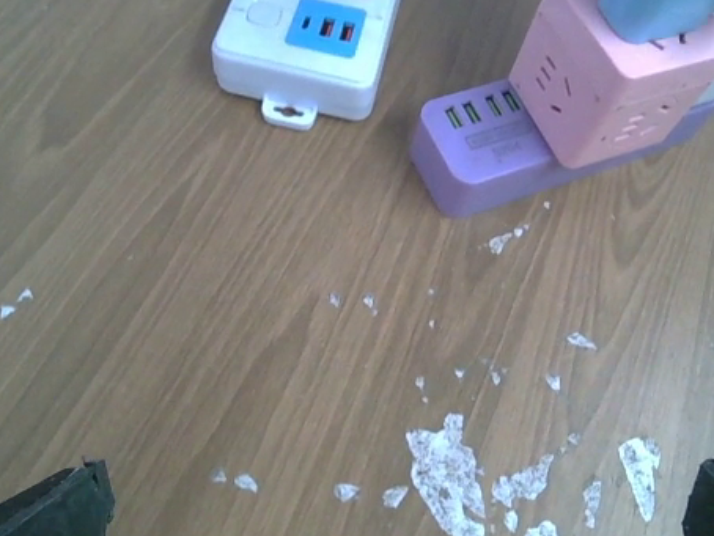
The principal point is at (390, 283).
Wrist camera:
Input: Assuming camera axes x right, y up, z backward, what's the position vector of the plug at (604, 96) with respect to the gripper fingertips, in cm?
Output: (8.3, 10.7, -14.4)
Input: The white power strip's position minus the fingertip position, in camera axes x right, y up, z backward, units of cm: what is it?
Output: (-4.4, 14.8, -19.8)
